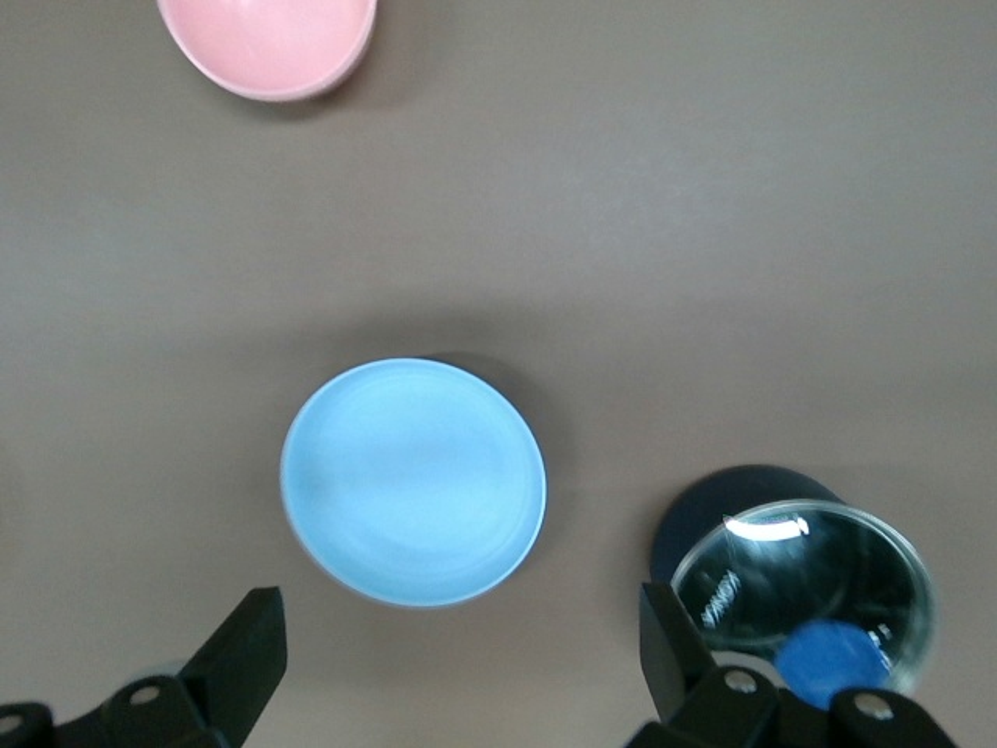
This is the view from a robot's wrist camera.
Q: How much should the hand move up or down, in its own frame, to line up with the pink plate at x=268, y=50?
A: 9.9 inches up
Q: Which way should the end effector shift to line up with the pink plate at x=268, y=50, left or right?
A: left
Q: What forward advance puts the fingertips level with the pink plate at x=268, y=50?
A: 10.8 inches
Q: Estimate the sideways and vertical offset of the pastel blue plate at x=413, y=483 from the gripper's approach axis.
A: 2.2 inches to the left and 2.3 inches down
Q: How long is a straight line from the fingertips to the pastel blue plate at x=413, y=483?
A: 12.2 inches
